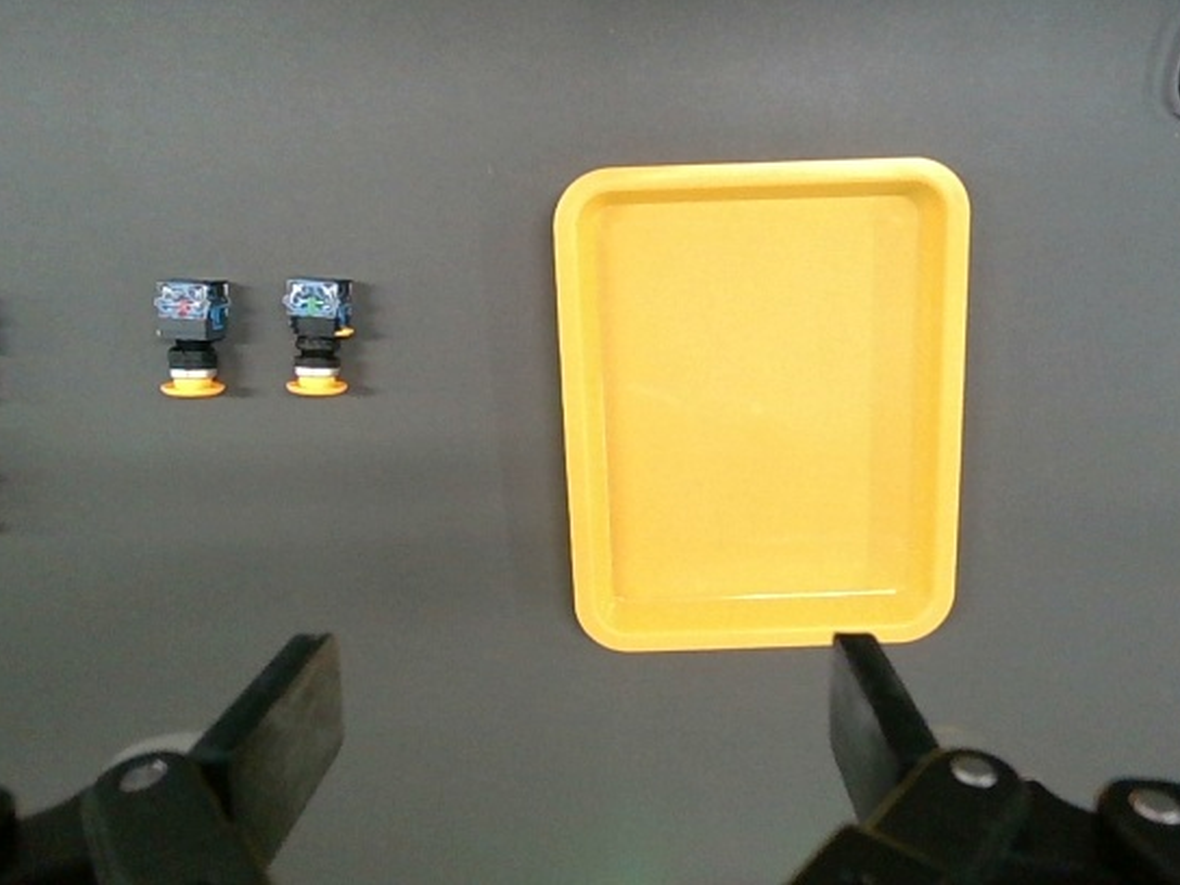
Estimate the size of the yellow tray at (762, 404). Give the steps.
True span ≈ 33.4 cm
Edge pixels: (760, 163), (775, 646)
Span in pixels = √((775 - 760)² + (646 - 163)²) = 483 px
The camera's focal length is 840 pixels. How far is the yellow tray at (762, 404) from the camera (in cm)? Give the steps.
Depth = focal length × true span / span in pixels = 840 × 33.4 / 483 = 58.1 cm
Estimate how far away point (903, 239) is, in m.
0.563
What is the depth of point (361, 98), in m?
0.555
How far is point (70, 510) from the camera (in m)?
0.615
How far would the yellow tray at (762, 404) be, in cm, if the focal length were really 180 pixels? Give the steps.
Depth = focal length × true span / span in pixels = 180 × 33.4 / 483 = 12.4 cm
